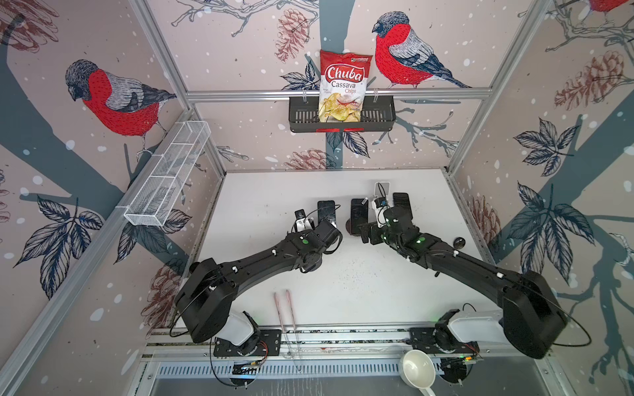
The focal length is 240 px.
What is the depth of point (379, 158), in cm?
123.5
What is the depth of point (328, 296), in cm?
83.7
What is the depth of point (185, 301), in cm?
44.9
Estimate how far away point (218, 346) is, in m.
0.737
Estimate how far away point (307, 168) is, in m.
1.270
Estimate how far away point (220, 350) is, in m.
0.731
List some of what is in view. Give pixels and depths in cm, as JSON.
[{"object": "white ladle", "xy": [416, 367], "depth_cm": 69.7}, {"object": "aluminium frame corner post", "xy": [211, 145], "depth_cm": 114.4}, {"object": "pink chopstick", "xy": [288, 292], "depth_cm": 83.1}]
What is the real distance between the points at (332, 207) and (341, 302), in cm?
34.0
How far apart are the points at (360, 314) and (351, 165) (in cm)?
71.4
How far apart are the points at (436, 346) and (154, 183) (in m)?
1.002
